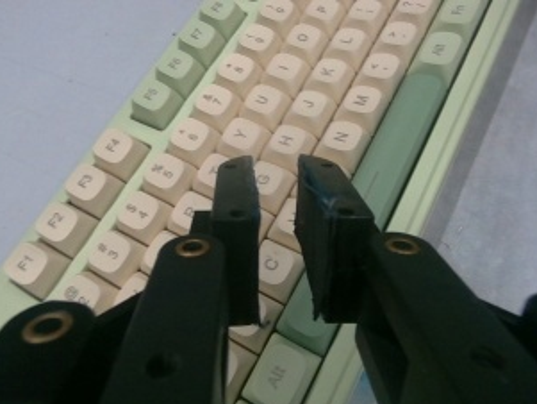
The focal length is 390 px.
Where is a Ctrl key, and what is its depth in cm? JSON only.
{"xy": [284, 370], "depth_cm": 11.9}
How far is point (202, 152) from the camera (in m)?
0.159
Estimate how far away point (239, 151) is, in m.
0.156
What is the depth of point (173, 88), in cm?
17.5
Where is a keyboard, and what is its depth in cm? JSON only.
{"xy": [343, 81], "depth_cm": 16.2}
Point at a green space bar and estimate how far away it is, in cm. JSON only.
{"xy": [388, 163], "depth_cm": 14.1}
